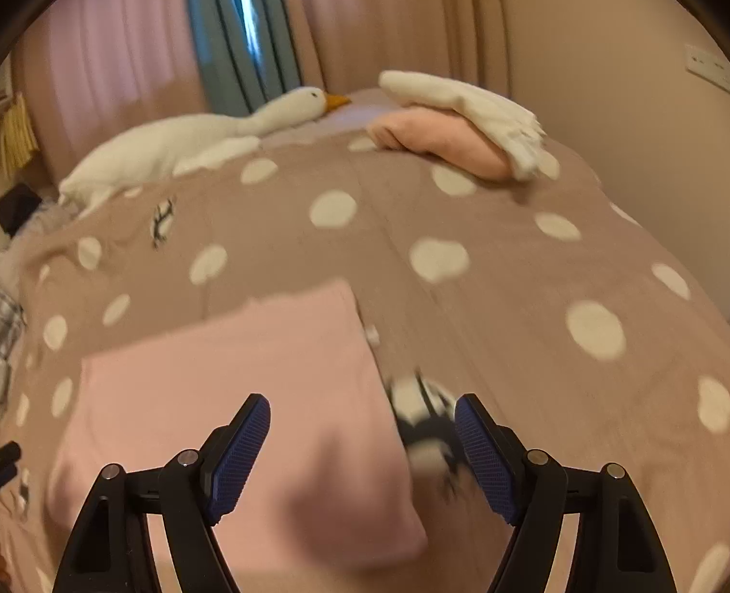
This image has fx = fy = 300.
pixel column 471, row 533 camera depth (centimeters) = 13.5
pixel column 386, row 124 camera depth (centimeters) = 41.1
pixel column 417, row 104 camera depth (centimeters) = 40.9
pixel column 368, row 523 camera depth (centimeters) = 14.9
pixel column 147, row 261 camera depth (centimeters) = 42.8
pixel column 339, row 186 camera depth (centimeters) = 43.8
